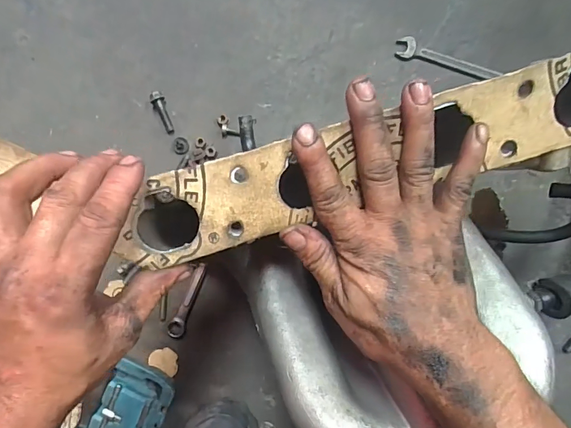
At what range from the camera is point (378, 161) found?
0.24m

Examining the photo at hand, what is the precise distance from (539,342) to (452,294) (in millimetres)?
105

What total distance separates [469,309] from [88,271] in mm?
220

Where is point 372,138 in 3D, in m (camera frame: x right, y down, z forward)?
(0.049, -0.042, 0.243)

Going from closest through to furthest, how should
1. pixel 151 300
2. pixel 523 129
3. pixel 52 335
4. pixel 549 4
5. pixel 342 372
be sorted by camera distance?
pixel 52 335
pixel 151 300
pixel 523 129
pixel 342 372
pixel 549 4

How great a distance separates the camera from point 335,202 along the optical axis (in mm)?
248

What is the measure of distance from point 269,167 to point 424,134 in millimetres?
93

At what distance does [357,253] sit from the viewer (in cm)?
25.1

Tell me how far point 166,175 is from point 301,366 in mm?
171

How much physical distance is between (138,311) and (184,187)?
7.9 centimetres

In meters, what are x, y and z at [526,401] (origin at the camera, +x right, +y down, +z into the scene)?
(0.133, 0.105, 0.225)

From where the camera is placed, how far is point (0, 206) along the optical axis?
0.662ft

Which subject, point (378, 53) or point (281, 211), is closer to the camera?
point (281, 211)

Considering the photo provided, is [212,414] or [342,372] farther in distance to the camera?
[212,414]

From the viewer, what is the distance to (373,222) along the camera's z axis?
0.25 metres

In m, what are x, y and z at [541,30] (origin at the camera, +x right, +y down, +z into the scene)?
(0.287, -0.202, 0.498)

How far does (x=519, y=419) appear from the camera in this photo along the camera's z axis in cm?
21.8

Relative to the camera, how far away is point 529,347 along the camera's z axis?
0.978ft

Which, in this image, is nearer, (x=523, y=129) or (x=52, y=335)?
(x=52, y=335)

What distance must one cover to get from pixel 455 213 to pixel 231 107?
1.061 ft

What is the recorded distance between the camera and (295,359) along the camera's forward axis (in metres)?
0.30

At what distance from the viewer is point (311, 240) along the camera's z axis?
0.26 metres

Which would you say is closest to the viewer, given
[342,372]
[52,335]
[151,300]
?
[52,335]
